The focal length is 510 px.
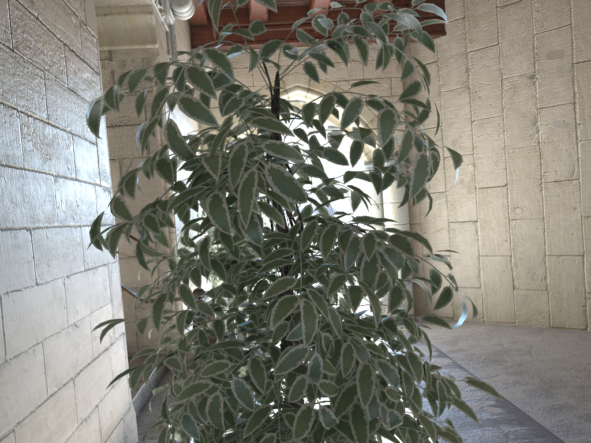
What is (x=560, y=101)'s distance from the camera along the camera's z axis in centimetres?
457

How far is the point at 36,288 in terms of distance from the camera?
1205 millimetres

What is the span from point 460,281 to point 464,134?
1.51m

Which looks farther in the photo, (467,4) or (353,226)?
(467,4)

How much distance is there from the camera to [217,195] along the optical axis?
713 mm

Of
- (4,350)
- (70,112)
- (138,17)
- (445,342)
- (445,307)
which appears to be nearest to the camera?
(4,350)

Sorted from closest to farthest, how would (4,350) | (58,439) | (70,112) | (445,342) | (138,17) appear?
(4,350)
(58,439)
(70,112)
(138,17)
(445,342)

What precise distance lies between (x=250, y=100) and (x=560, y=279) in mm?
4503

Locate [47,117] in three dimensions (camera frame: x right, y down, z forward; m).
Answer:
(-0.66, -0.34, 1.35)

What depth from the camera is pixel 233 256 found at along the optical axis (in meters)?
0.85

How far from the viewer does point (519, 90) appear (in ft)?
15.7

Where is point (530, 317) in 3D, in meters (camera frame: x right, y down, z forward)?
(2.25, 0.69, 4.90)

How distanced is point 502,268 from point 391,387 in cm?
458

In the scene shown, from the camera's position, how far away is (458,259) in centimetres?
531

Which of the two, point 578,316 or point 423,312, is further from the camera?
point 423,312

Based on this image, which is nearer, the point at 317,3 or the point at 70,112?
the point at 70,112

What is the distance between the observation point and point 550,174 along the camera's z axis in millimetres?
4674

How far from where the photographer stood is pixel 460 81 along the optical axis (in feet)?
16.8

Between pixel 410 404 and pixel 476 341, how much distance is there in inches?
152

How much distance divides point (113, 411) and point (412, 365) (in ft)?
3.83

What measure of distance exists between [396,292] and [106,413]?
1.19 metres

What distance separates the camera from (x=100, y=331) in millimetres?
1640

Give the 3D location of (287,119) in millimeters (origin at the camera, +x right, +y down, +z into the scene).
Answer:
(-15, -249, 1009)
